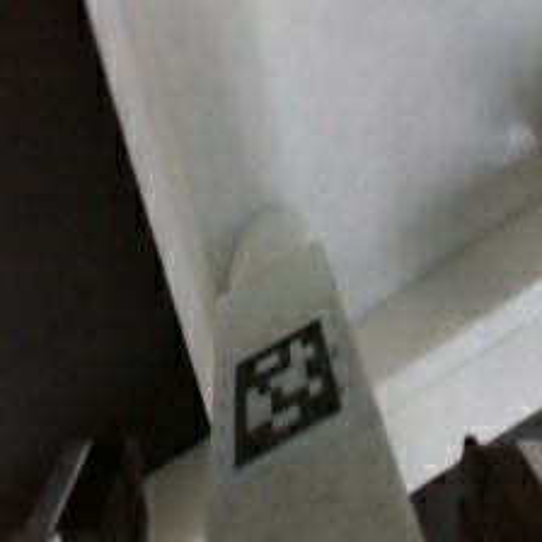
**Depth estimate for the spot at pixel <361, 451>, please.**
6.3 cm

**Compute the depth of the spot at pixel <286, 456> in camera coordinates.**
6.7 cm

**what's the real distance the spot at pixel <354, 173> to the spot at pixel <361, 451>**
7.8 cm

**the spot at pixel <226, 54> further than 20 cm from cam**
No

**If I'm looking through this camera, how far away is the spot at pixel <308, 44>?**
12.1 cm

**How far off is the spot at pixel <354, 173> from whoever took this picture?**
13.2 cm

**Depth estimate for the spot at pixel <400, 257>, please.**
14.0 cm

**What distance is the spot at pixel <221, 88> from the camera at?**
12.2 cm

